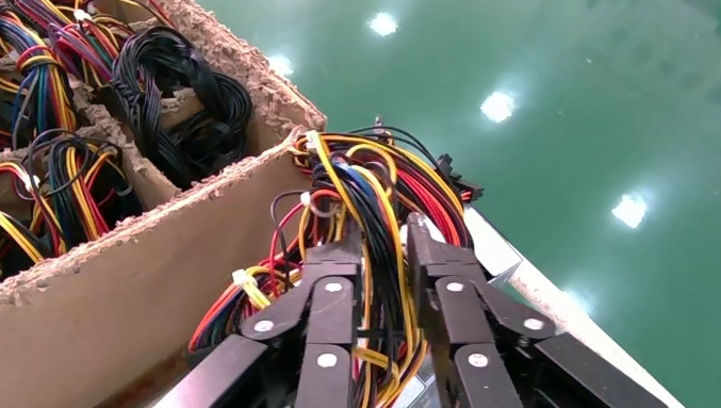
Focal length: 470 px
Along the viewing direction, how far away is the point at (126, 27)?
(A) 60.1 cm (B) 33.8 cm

B

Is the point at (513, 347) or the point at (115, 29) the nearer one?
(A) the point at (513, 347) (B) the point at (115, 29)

A

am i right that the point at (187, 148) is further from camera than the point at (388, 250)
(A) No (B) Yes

B

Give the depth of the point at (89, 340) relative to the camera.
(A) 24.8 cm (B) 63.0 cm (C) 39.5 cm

A

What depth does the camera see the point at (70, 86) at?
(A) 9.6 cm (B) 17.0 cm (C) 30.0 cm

C

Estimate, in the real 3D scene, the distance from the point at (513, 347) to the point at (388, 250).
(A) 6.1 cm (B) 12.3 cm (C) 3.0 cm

A

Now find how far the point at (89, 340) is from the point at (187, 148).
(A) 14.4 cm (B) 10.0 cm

A

